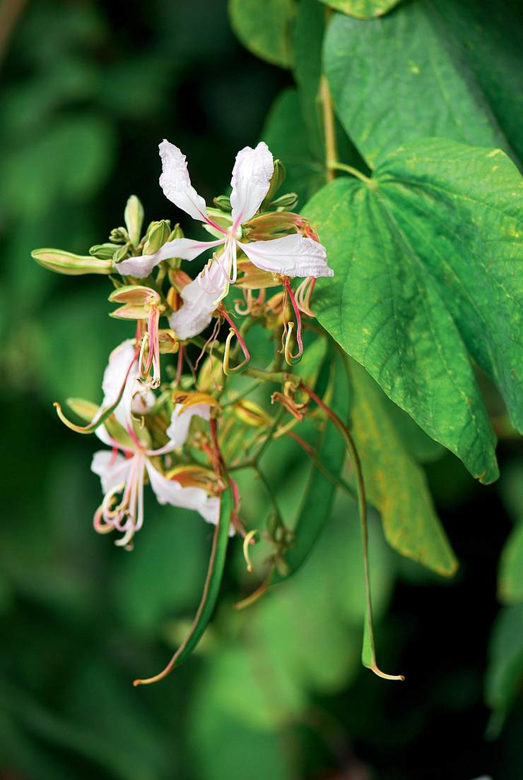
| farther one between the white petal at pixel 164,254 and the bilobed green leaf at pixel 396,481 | The bilobed green leaf |
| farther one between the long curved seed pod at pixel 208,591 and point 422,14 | Point 422,14 |
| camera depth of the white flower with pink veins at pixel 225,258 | 25.9 cm |
